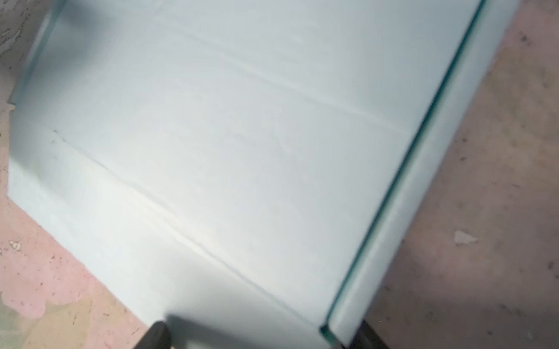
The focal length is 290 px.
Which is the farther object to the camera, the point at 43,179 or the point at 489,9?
the point at 43,179

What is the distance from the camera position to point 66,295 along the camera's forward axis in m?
0.144

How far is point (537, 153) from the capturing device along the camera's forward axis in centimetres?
10.3

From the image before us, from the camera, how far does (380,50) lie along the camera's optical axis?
0.079 metres

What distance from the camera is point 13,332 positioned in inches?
5.91

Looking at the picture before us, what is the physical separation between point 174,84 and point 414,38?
0.238 ft

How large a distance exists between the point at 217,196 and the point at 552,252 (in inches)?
4.18

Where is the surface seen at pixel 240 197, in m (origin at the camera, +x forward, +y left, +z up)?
(0.084, 0.012, -0.006)

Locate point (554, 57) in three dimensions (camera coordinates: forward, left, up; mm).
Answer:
(106, -92, 37)

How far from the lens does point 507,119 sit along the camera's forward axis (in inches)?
4.20

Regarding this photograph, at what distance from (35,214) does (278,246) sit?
4.34 inches

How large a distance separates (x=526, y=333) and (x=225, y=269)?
0.096 m

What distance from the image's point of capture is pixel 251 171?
8.5cm

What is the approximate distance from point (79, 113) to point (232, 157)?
0.066 metres

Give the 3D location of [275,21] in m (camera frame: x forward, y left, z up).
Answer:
(0.089, 0.002, 0.044)

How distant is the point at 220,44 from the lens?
0.303 feet

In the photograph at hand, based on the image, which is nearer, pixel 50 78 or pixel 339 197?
pixel 339 197

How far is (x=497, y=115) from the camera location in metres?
0.107

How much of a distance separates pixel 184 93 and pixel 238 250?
0.168ft

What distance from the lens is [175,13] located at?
0.098 m
